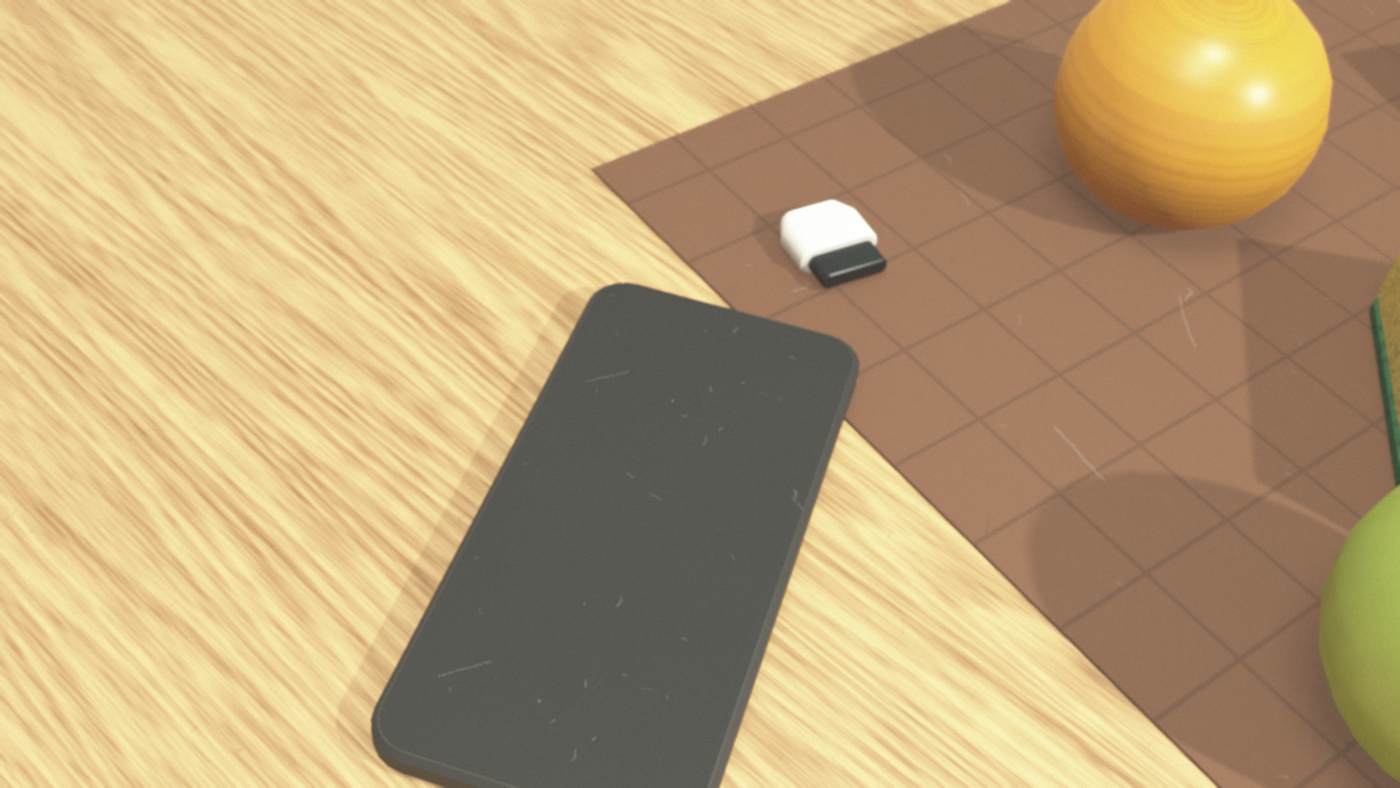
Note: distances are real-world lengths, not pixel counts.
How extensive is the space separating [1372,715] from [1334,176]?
234 mm

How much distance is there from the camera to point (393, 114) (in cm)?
50.8

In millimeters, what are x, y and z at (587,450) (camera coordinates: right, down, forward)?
(-28, 14, 407)

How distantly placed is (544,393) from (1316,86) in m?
0.232

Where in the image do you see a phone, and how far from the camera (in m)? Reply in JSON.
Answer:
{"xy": [625, 556], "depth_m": 0.385}

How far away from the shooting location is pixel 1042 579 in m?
0.400

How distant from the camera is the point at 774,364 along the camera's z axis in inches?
17.01

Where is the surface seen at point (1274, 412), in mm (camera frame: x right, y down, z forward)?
(158, 5, 445)

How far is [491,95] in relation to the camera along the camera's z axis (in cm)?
51.8

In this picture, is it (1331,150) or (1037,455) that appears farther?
(1331,150)

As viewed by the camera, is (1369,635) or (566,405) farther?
(566,405)

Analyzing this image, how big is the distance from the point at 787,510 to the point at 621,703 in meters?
0.069

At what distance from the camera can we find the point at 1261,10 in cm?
45.1

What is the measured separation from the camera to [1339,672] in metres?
0.348

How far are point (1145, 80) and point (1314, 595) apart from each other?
0.483 feet

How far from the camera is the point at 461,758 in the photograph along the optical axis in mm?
346

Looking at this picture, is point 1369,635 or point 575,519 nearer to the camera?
point 1369,635

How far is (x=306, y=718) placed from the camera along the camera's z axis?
1.182 ft
